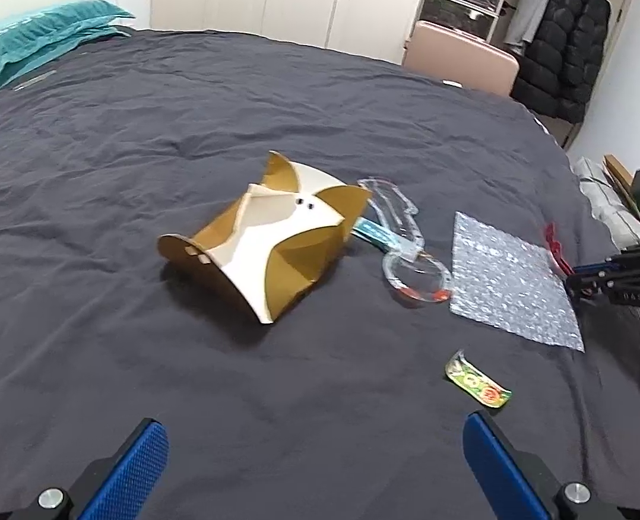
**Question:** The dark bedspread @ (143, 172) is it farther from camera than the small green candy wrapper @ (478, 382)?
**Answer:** Yes

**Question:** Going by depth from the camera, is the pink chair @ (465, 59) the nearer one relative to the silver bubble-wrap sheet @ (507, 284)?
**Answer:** No

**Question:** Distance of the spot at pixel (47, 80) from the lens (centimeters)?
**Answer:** 68.6 centimeters

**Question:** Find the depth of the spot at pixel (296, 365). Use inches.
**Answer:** 8.3 inches

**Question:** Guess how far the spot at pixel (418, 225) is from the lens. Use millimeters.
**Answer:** 345 millimeters

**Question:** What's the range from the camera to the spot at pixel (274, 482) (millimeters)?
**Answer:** 155 millimeters

